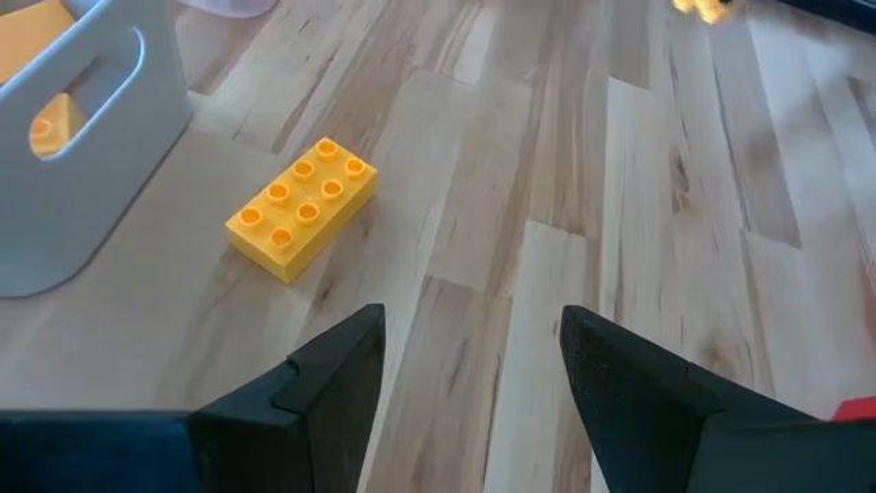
[INFO] Image vertical correction to aim the gripper at the red block at 856,408: down
[INFO] fingers-to-yellow block at 293,218 vertical offset, tool frame (cm; count up as positive): 0.4
